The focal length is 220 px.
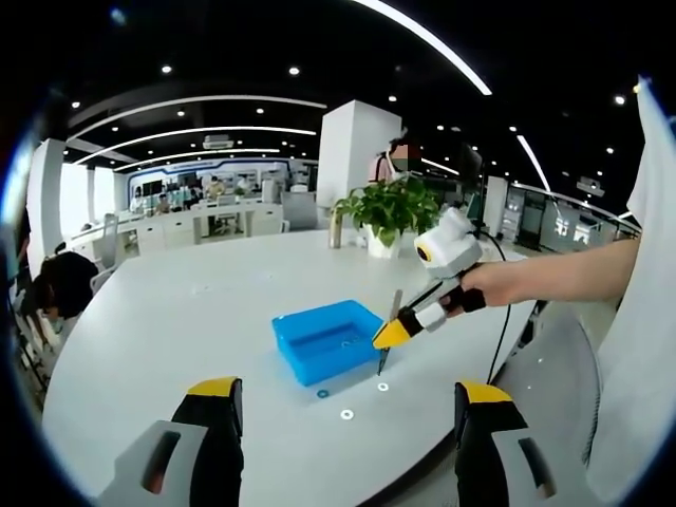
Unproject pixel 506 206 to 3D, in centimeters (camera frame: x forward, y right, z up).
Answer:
(507.7, 446.1, 196.6)

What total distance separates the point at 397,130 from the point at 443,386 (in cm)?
364.6

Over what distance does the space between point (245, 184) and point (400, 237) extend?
5036mm

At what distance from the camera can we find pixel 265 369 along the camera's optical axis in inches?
12.26

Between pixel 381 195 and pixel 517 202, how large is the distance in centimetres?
632.0

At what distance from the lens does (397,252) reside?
903 millimetres

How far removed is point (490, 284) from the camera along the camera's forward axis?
235mm

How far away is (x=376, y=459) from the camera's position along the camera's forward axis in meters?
0.188

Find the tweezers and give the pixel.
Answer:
[382, 358]

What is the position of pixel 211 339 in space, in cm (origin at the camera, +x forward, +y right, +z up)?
(35.2, -26.6, -12.4)

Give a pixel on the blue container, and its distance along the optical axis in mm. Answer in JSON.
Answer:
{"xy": [323, 338], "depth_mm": 395}

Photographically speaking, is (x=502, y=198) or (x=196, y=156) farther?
(x=502, y=198)

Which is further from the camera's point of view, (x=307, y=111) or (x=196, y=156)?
(x=196, y=156)

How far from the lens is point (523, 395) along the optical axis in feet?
0.807

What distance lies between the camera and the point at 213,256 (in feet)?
2.582

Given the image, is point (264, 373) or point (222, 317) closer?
point (264, 373)

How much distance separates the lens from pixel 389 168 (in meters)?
1.423

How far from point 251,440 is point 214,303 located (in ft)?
1.225

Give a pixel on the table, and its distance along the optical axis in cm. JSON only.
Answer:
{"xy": [191, 349], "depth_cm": 31.5}

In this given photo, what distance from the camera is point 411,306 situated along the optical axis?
0.296 m
